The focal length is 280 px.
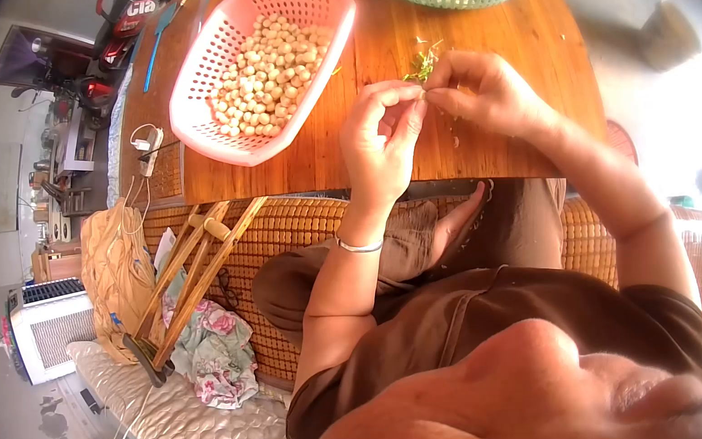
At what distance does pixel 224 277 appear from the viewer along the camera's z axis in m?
0.73

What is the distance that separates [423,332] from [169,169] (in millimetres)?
975

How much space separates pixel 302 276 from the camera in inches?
18.49

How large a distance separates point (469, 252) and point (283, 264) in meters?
0.34

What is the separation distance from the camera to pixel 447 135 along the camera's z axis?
0.987ft

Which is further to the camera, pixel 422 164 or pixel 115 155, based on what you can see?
pixel 115 155

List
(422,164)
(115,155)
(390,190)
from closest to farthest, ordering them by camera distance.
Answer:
(390,190) → (422,164) → (115,155)

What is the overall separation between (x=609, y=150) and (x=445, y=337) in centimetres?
27.5

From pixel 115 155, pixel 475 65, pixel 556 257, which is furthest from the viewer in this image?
pixel 115 155

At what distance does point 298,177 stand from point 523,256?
1.253 feet

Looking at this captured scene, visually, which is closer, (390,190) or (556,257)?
(390,190)

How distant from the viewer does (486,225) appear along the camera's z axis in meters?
0.47

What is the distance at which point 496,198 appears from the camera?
475 millimetres

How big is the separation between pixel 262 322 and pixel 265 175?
1.582 feet

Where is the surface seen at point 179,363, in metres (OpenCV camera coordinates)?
(-0.609, 0.498, 0.739)

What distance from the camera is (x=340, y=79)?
337 millimetres

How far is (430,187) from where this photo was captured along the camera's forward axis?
0.94 m

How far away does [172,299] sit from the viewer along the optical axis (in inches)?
30.27

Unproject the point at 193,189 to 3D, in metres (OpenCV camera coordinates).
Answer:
(-0.278, -0.053, 0.432)

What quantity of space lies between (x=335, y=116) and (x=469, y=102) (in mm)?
178

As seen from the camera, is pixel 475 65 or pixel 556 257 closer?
pixel 475 65

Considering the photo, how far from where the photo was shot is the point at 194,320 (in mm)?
710

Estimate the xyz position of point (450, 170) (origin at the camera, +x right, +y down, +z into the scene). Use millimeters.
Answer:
(115, -57, 303)
